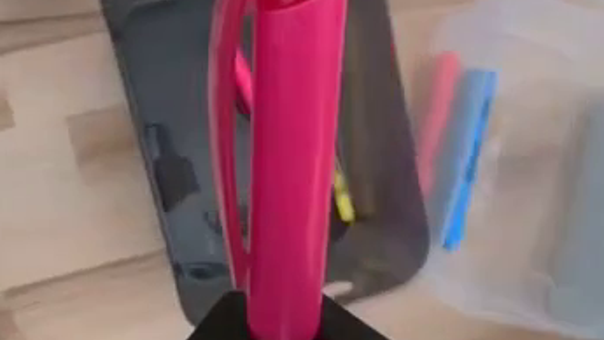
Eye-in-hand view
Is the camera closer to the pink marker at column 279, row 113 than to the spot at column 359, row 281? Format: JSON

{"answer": true}

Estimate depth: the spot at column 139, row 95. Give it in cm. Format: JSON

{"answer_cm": 33.9}

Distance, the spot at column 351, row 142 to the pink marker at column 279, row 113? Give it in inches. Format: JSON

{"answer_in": 12.5}

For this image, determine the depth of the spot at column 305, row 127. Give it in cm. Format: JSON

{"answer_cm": 7.4}

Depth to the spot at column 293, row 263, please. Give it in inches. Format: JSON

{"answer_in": 3.1}

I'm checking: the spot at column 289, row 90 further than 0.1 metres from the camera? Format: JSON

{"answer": false}

